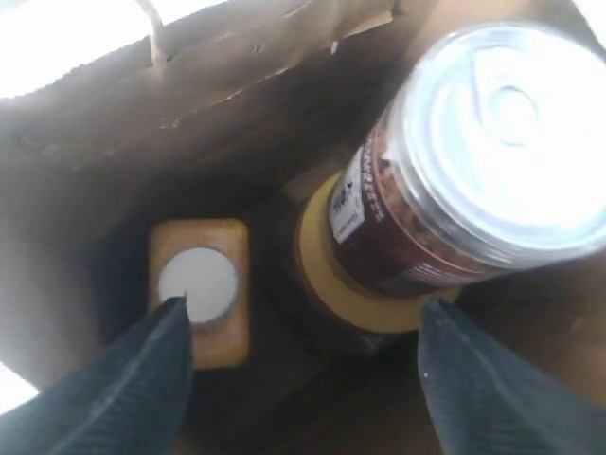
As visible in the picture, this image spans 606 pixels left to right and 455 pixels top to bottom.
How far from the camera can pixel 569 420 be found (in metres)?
0.07

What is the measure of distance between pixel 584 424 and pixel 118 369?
7.4 centimetres

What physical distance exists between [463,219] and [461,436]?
0.175ft

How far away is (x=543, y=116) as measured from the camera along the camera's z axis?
135 millimetres

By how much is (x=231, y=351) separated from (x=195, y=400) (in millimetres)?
144

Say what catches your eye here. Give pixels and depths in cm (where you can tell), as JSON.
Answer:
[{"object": "silver-topped tin", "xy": [502, 124], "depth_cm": 13.3}, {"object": "large gold-lidded jar", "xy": [322, 275], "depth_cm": 23.1}, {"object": "yellow-grain jar", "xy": [200, 285]}]

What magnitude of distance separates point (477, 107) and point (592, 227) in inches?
1.76

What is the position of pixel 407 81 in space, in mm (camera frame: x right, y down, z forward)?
(31, -36, 135)

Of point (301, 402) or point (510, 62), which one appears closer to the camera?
point (510, 62)

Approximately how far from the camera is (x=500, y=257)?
130mm

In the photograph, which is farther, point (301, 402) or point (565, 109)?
point (301, 402)

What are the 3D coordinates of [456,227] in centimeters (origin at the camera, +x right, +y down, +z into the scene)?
(4.2, 0.6, 12.7)

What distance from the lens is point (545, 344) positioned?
186 millimetres

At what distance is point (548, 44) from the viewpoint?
0.14 metres

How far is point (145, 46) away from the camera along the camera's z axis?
132 mm

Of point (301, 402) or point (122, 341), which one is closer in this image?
point (122, 341)

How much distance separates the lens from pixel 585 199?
0.425 feet

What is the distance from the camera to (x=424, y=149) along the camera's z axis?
12.8 cm
